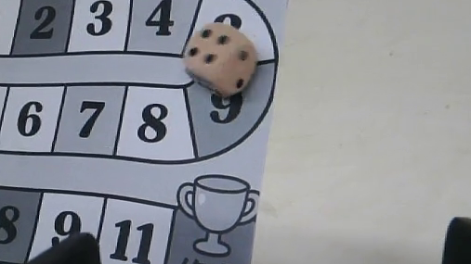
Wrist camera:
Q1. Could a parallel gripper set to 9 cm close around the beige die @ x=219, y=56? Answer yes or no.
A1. Yes

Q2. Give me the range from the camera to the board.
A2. Around 28.3 cm

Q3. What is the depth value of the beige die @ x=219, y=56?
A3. Around 23.6 cm

